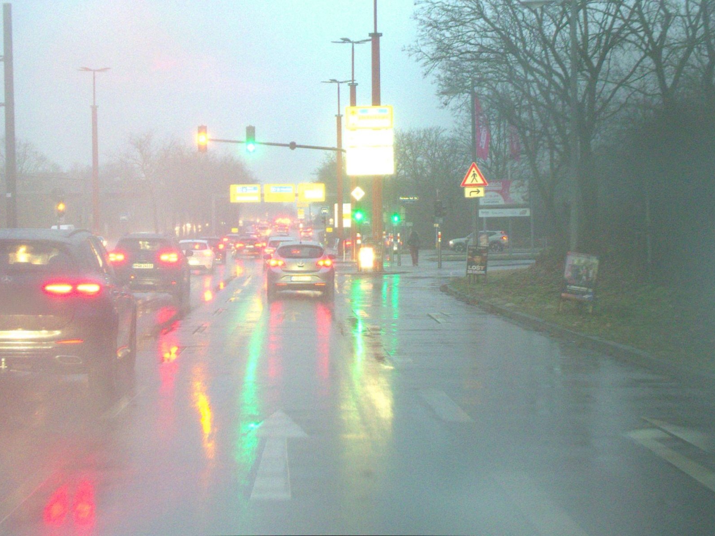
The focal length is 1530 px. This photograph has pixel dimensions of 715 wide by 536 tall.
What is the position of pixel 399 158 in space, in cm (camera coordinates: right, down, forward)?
(177, -463, 6505)

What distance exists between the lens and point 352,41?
6476cm

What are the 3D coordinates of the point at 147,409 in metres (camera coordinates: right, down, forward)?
(-1.89, 1.26, 13.73)

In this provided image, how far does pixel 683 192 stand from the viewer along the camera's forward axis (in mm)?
39562

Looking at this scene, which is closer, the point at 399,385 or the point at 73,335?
the point at 73,335

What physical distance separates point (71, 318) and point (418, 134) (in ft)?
171

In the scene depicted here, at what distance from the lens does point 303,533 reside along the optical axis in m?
64.5

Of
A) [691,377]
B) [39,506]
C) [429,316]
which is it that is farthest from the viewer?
[429,316]

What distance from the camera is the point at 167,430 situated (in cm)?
1358

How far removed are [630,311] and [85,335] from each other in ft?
56.6

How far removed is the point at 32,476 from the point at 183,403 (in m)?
1.48

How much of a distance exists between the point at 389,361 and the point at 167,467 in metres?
51.9

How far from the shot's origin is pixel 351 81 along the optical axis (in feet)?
213

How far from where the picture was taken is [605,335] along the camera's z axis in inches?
912

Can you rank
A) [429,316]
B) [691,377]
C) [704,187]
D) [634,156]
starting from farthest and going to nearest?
[429,316]
[704,187]
[634,156]
[691,377]

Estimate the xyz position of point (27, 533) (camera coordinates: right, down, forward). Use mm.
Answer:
(-2936, 2341, 13574)

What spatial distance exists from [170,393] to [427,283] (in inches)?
2039

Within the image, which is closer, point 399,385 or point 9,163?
point 9,163

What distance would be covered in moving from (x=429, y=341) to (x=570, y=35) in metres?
23.8

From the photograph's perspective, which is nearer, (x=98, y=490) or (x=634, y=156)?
(x=98, y=490)

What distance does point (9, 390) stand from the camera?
13521 millimetres

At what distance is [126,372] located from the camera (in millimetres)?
13730

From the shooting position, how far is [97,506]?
13574mm
